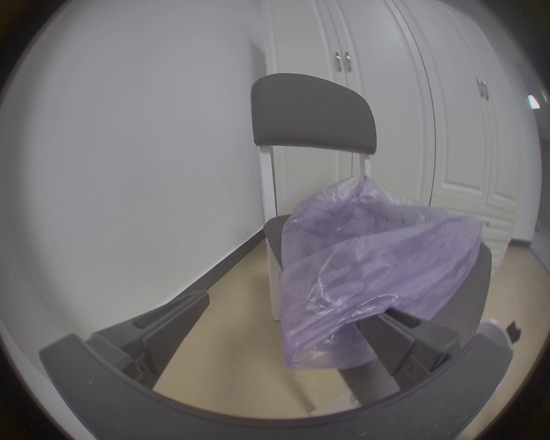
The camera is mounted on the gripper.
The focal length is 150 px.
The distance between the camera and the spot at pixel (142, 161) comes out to 37.5 centimetres.
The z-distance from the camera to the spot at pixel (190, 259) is 59.5 centimetres.
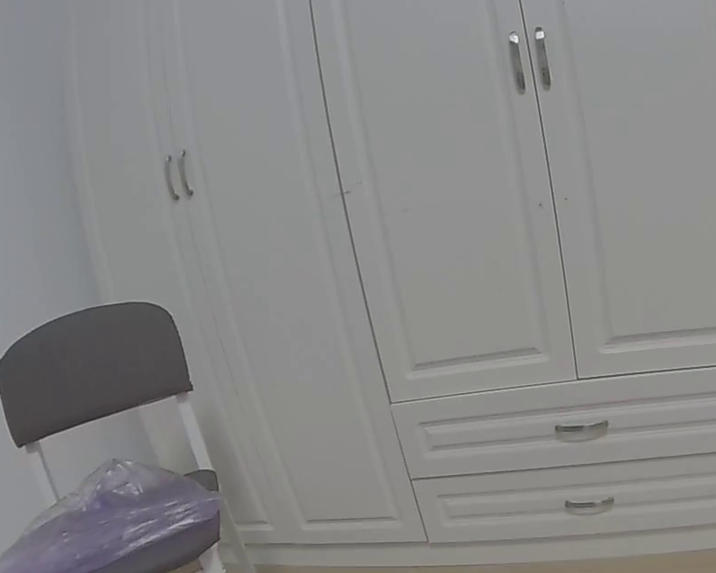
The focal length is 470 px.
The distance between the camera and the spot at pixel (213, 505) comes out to 63.3 centimetres.
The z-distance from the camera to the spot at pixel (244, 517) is 123.3 centimetres.
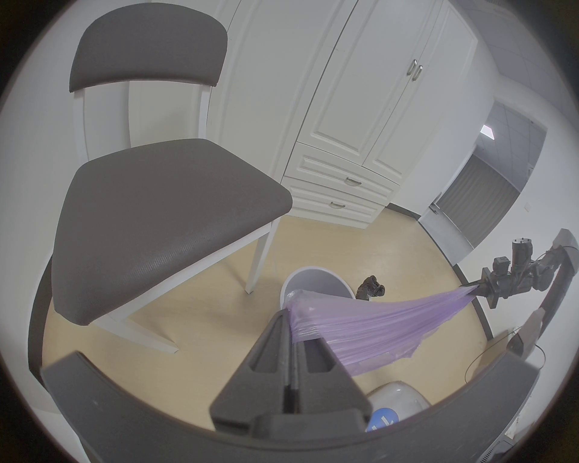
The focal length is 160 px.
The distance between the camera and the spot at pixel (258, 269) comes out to 44.8 centimetres.
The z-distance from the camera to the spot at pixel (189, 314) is 43.0 centimetres.
